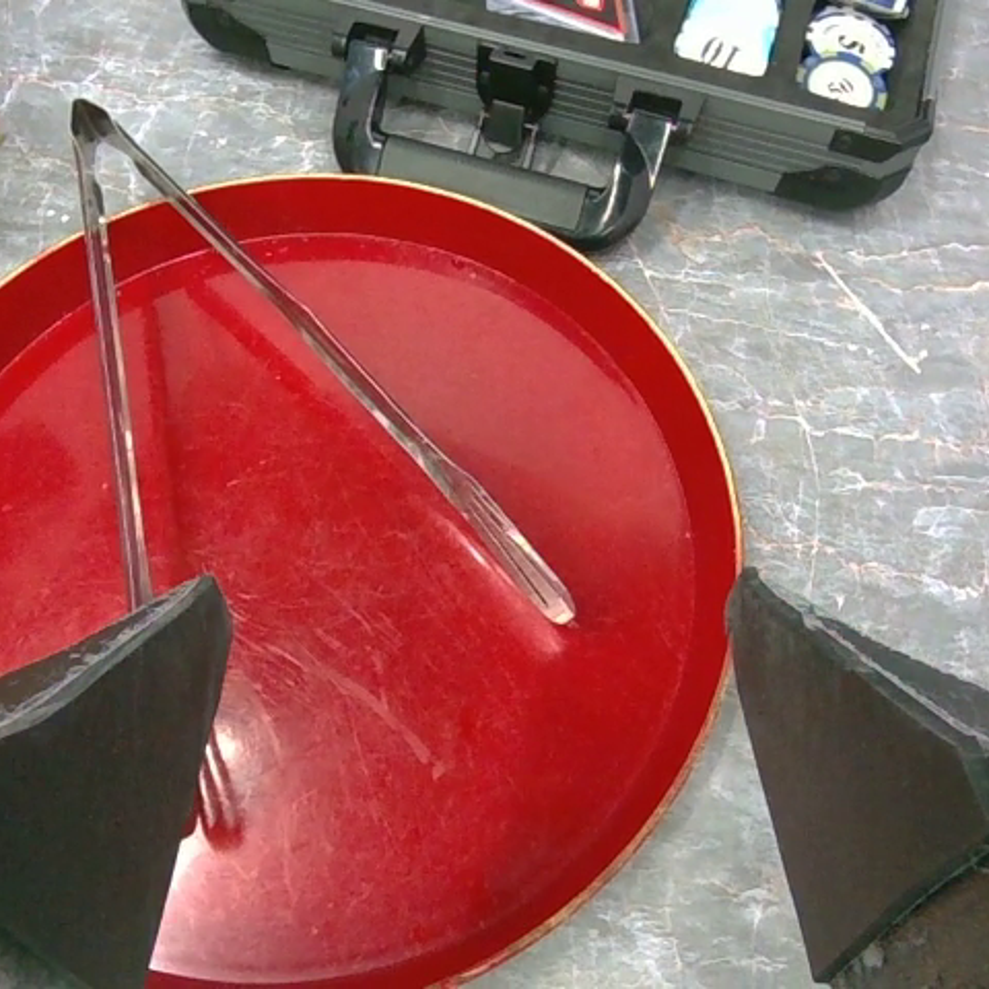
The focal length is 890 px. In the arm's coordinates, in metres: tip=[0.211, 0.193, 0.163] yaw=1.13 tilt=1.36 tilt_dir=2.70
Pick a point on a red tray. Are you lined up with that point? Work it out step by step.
Red tray: at (456, 740)
Spot straight below the gripper: (473, 765)
Gap right in the image ≈ -0.006 m
Gap up in the image ≈ 0.007 m
Image right, in the arm's axes = (cos(yaw), sin(yaw)) = (cos(1.13), sin(1.13)) = (0.427, 0.904)
Image up, in the arm's axes = (-sin(yaw), cos(yaw)) = (-0.904, 0.427)
Move = gap right × image right + gap up × image up = -0.006 × (0.427, 0.904) + 0.007 × (-0.904, 0.427) = (-0.009, -0.002) m
Goal = tip + move = (0.211, 0.193) + (-0.009, -0.002) = (0.202, 0.191) m
Length of the move = √((-0.009)² + (-0.002)²) = 0.009 m
Lined up (within 0.02 m)? 0.009 < 0.02, so yes
